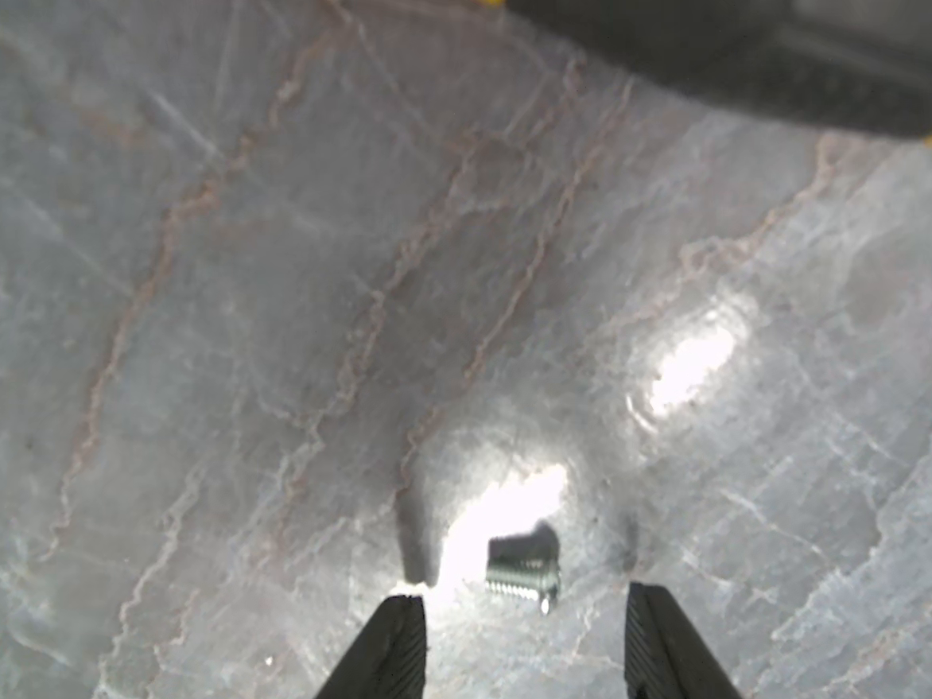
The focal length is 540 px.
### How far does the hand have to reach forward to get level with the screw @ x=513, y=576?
1.0 centimetres

